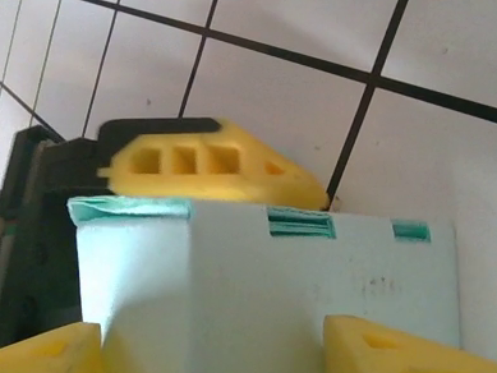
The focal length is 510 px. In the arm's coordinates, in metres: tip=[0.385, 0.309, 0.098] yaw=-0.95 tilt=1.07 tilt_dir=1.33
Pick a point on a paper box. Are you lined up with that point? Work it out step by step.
Paper box: pixel (228, 321)
Going straight down, the gripper lands at: (212, 346)
Error right in the picture ~ 0.012 m
Error up in the picture ~ 0.005 m
Picture right, in the arm's axes = (cos(yaw), sin(yaw)) = (cos(-0.95), sin(-0.95)) = (0.582, -0.813)
Picture up, in the arm's axes = (-sin(yaw), cos(yaw)) = (0.813, 0.582)
Move = error right * picture right + error up * picture up = 0.012 * (0.582, -0.813) + 0.005 * (0.813, 0.582) = (0.011, -0.007) m
Goal = tip + move = (0.385, 0.309) + (0.011, -0.007) = (0.396, 0.302) m
Distance to move = sqrt(0.011**2 + (-0.007)**2) = 0.013 m
Lined up (within 0.02 m)? 0.013 < 0.02, so yes
